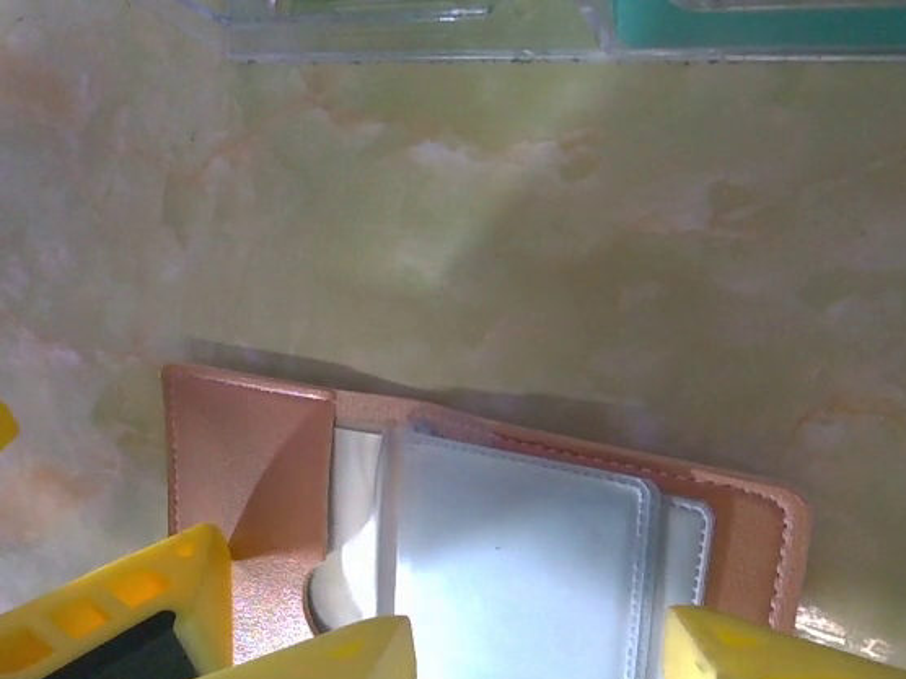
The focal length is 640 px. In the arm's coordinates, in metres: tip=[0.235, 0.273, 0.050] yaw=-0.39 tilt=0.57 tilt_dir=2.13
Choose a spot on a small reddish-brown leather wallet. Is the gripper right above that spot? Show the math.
Small reddish-brown leather wallet: pixel (743, 520)
Where the gripper would land: (617, 562)
Offset right in the image: about 0.023 m
Offset up in the image: about 0.010 m
Image right, in the arm's axes = (cos(yaw), sin(yaw)) = (cos(-0.39), sin(-0.39)) = (0.925, -0.380)
Image up, in the arm's axes = (-sin(yaw), cos(yaw)) = (0.380, 0.925)
Move = offset right * image right + offset up * image up = 0.023 * (0.925, -0.380) + 0.010 * (0.380, 0.925) = (0.025, 0.001) m
New position = tip + move = (0.235, 0.273) + (0.025, 0.001) = (0.260, 0.274) m
Distance to move = sqrt(0.025^2 + 0.001^2) = 0.025 m
Lined up (within 0.02 m)? 0.025 >= 0.02, so no
